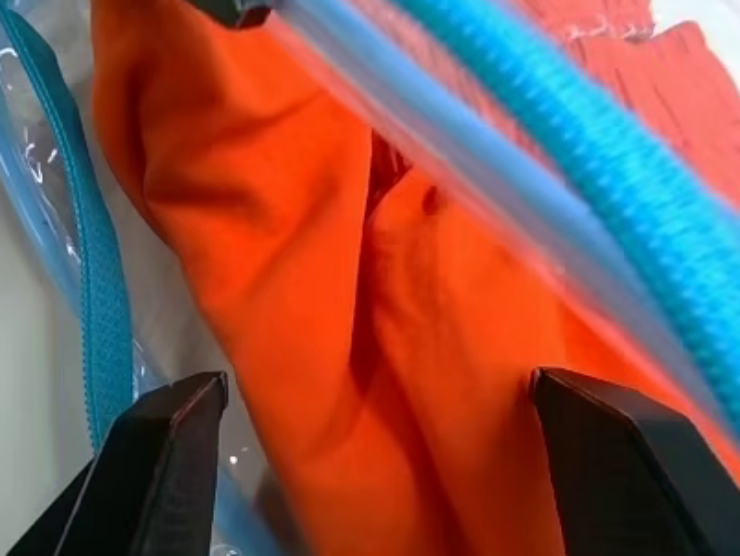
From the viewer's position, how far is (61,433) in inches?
4.24

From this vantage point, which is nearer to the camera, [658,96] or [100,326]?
[100,326]

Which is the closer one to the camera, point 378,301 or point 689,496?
point 689,496

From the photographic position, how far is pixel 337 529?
0.304 ft

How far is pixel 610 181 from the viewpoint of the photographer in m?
0.06

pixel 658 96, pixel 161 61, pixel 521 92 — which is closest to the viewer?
pixel 521 92

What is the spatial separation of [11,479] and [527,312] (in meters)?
0.08

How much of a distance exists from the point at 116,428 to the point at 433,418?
0.136 ft

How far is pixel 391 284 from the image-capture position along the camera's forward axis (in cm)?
10.4

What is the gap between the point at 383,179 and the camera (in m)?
0.11

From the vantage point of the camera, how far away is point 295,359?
0.315 feet

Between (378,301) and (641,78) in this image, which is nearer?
(378,301)

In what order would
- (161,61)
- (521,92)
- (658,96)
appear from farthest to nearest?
(658,96) > (161,61) > (521,92)

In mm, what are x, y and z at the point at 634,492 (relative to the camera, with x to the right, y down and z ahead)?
(26, 21, 72)

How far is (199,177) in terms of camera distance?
99mm

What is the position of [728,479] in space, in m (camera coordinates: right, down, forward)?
(0.033, 0.019, 0.068)

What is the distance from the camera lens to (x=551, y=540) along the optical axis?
0.09 meters

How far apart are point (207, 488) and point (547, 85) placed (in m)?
0.06

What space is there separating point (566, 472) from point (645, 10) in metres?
0.17

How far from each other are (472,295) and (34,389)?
0.229 feet

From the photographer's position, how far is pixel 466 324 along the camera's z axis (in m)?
0.10

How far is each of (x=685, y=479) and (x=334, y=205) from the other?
57 millimetres

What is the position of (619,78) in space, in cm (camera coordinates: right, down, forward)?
(6.7, -5.3, 20.4)
